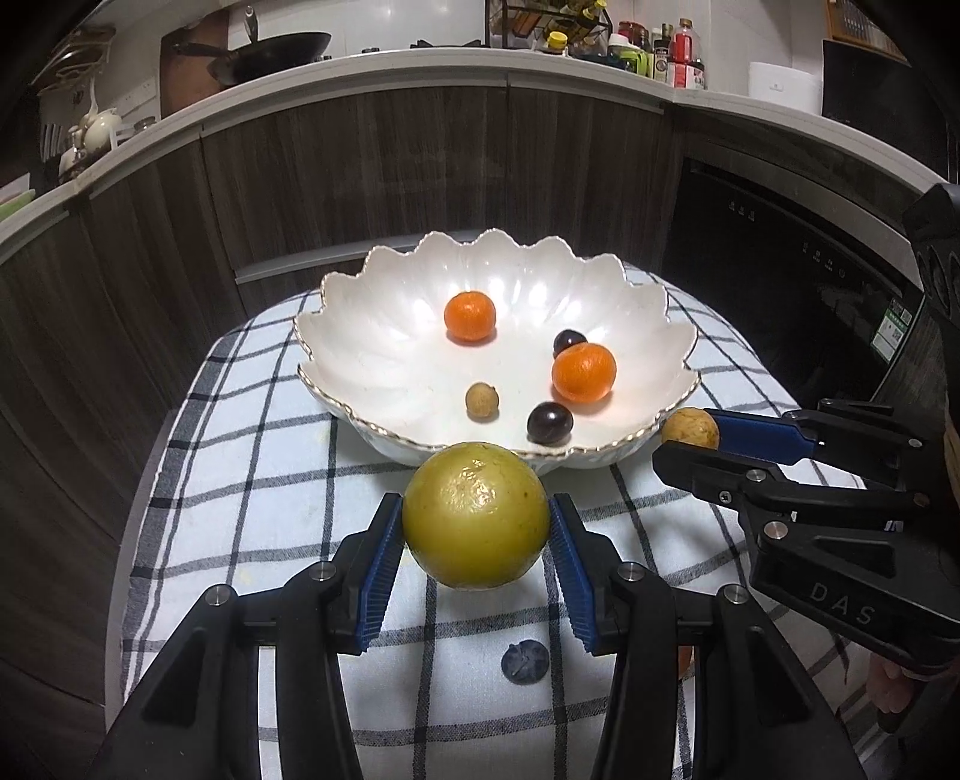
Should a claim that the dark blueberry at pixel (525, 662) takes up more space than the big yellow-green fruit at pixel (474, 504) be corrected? Yes.
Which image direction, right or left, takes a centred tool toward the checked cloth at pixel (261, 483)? Left.
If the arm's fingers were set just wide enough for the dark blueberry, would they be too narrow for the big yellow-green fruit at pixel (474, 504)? Yes.
